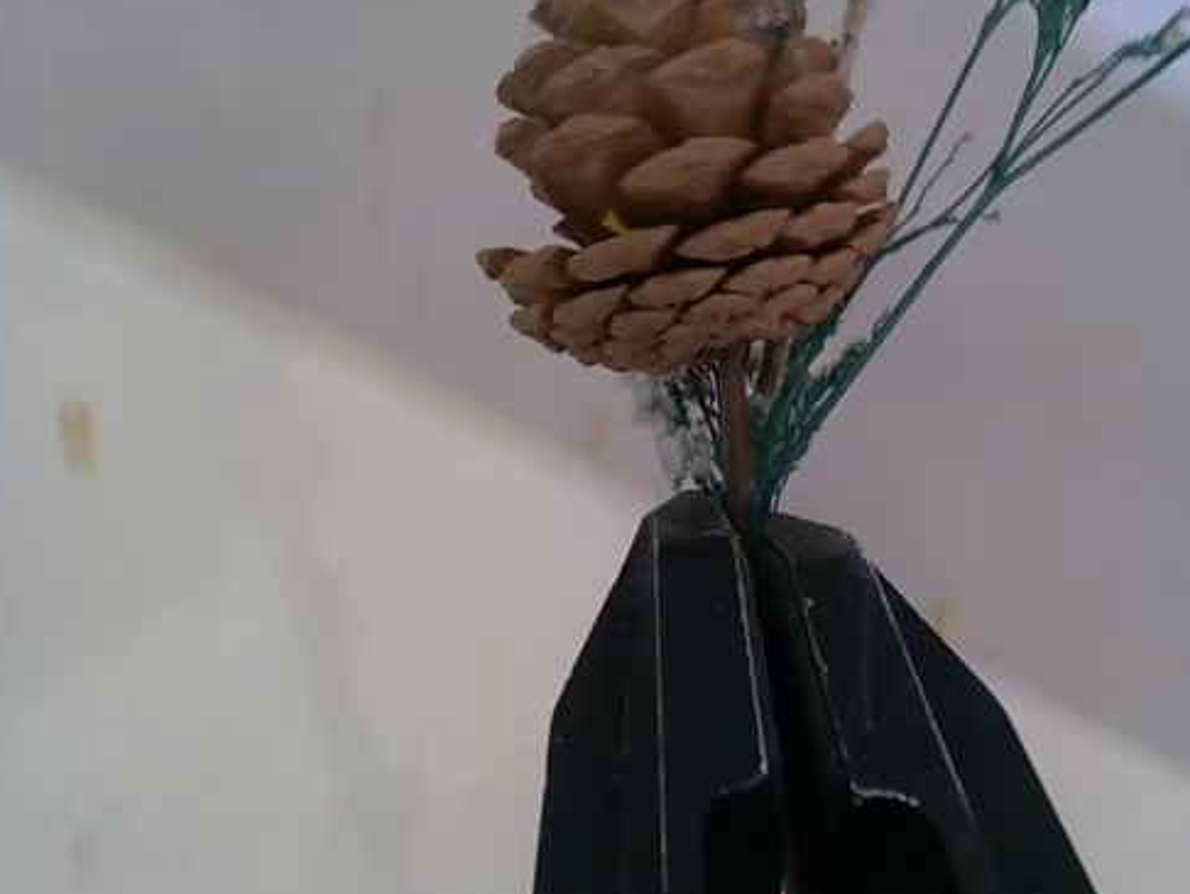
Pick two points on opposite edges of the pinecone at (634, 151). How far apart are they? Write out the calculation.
Actual span ≈ 3.6 cm
Edge pixels: (498, 151), (880, 151)
Span in the image = 880 − 498 = 382 px
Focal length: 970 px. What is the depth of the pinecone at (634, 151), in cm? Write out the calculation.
Distance = focal length × actual span / span in the image = 970 × 3.6 / 382 = 9.1 cm
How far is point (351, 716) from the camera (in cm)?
22.3
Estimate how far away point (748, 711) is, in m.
0.065
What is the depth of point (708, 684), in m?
0.067
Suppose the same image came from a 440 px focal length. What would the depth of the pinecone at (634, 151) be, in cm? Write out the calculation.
Distance = focal length × actual span / span in the image = 440 × 3.6 / 382 = 4.1 cm
